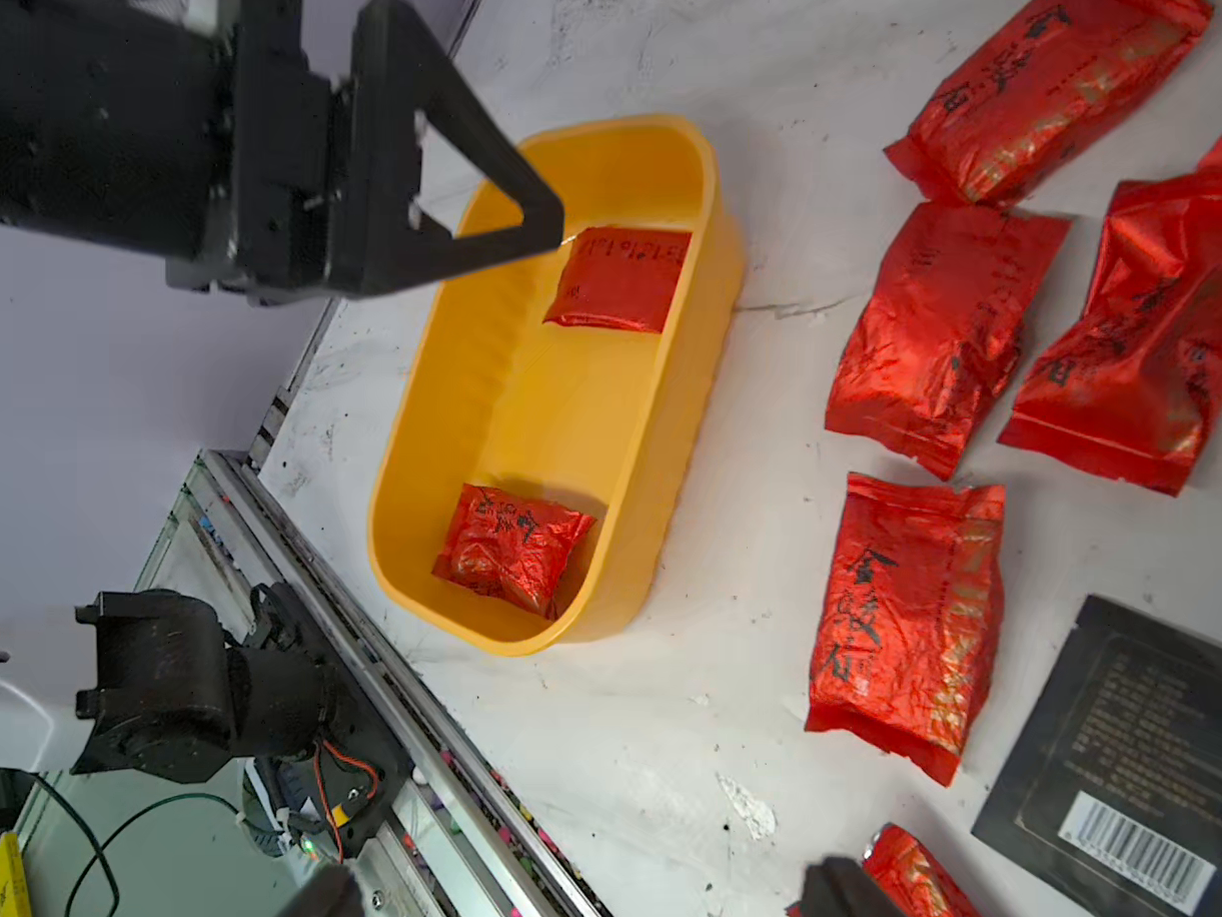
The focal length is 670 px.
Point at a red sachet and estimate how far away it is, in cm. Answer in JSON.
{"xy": [1100, 37], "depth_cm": 24.6}
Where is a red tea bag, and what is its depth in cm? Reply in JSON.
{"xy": [933, 345], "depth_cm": 25.5}
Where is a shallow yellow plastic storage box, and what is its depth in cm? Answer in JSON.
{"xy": [552, 412], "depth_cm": 39.7}
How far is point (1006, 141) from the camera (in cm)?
26.0
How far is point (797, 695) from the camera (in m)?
0.28
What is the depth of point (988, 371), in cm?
25.2
